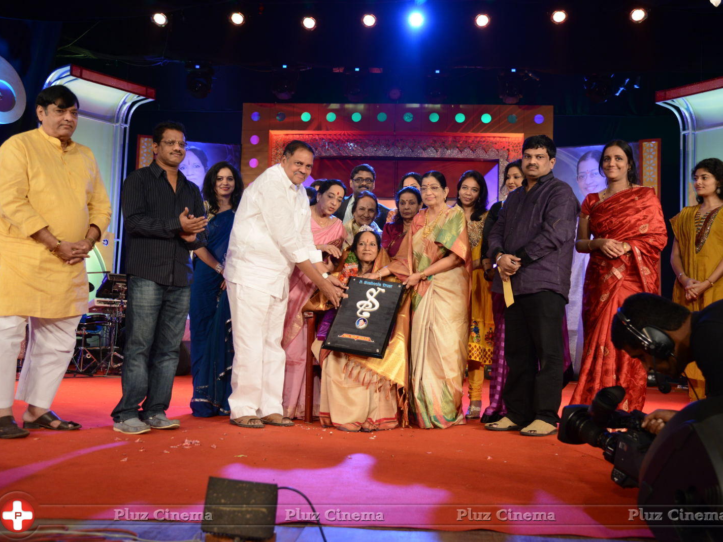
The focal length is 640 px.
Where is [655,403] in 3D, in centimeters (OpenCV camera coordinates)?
(255, 115, 548)

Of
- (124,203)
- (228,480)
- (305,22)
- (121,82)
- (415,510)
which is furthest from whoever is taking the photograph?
(121,82)

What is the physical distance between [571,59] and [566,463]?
533 cm

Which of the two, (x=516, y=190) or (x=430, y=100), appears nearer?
(x=516, y=190)

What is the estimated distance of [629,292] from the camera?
3827mm

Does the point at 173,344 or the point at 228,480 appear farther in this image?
the point at 173,344

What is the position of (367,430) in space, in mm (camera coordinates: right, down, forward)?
(39, 962, 3854)

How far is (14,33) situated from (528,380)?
6182 millimetres

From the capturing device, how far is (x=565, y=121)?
360 inches

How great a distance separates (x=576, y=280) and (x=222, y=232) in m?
5.31

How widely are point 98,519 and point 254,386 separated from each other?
6.42 ft

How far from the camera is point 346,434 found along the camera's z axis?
12.2 feet

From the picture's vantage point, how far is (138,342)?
3581 millimetres

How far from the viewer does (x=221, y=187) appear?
4663 millimetres

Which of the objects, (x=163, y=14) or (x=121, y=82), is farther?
(x=121, y=82)

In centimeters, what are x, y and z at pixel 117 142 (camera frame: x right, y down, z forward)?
(-337, -177, 894)

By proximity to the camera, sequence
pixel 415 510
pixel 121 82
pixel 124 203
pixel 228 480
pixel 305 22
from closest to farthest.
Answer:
pixel 228 480 < pixel 415 510 < pixel 124 203 < pixel 305 22 < pixel 121 82

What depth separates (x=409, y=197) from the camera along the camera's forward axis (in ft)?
15.2

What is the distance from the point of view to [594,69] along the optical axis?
6951 mm

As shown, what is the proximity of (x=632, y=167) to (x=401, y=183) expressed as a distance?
188 centimetres

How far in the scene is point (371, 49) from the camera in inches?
283

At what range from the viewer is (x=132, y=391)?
3.57 meters

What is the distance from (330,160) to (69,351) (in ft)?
20.2
